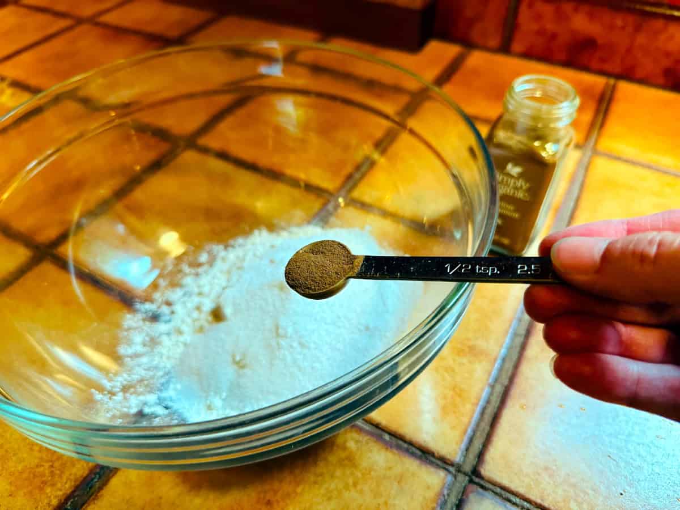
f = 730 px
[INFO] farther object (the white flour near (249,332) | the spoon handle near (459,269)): white flour
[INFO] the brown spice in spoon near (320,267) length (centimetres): 2.8
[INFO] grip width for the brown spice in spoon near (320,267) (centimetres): 1.8
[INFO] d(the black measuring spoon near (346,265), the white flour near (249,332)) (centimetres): 5.5
